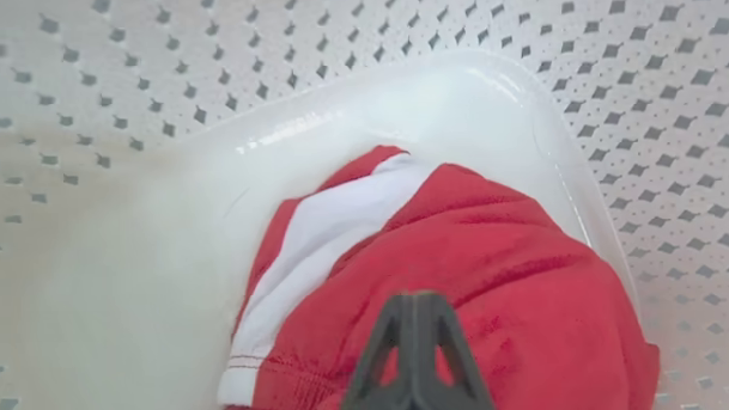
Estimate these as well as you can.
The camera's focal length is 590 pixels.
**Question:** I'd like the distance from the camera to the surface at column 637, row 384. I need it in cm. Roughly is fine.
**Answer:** 19

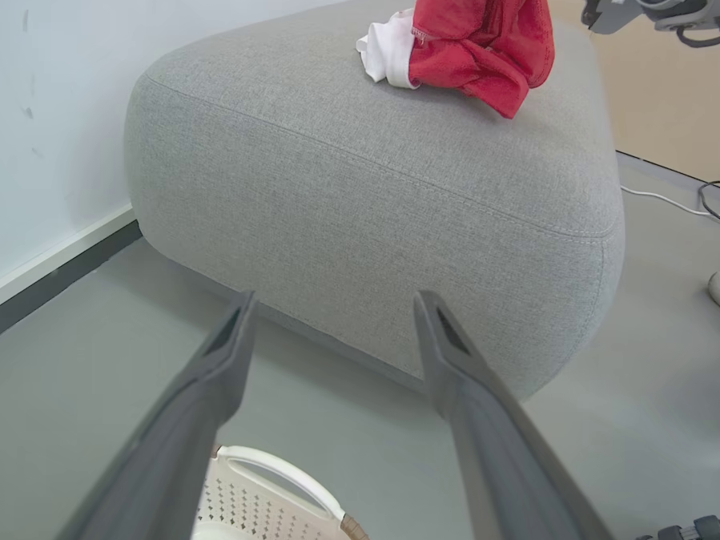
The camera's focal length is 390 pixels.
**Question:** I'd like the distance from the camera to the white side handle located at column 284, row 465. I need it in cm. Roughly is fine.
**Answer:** 29

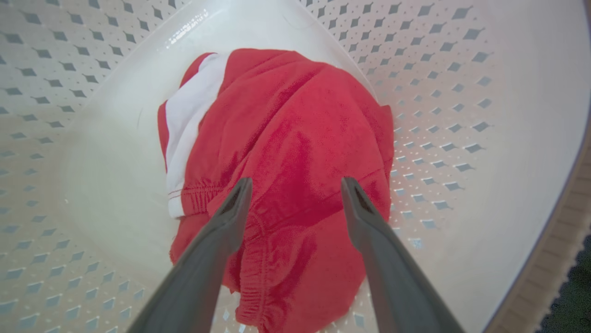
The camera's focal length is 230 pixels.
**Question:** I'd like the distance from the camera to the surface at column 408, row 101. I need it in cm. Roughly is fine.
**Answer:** 15

